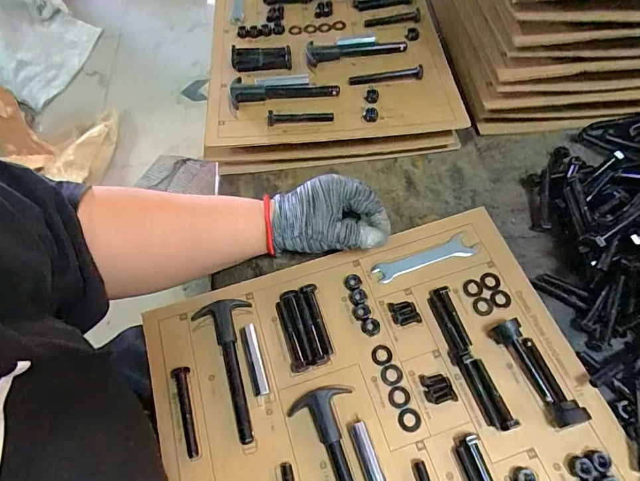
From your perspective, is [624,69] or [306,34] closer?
[624,69]

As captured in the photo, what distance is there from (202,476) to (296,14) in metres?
0.58

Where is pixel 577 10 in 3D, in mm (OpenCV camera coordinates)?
(263, -236, 417)

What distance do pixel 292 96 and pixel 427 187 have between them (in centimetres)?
19.6

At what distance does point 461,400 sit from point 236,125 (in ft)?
1.21

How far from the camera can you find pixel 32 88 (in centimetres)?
153.5

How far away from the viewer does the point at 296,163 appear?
49.9cm

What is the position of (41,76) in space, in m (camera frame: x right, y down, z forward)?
(-1.035, -0.611, 1.513)

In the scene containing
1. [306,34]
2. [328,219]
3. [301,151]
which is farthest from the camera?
[306,34]

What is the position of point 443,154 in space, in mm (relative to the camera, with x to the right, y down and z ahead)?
(154, -107, 508)

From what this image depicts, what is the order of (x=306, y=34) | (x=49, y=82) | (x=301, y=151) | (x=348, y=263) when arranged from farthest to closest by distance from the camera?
(x=49, y=82) > (x=306, y=34) > (x=301, y=151) > (x=348, y=263)

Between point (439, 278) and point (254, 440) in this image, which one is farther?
point (439, 278)

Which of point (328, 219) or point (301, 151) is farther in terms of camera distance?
point (301, 151)

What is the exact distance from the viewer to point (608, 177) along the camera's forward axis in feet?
1.45

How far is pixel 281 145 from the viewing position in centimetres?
46.7

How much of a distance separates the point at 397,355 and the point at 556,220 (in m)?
0.23

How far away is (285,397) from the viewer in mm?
371

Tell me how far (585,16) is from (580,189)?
7.06 inches

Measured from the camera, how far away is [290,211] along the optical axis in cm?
39.6

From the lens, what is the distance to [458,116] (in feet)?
1.52

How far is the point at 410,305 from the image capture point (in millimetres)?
404

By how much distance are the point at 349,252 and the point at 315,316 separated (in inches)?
3.09

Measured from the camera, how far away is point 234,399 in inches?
14.63
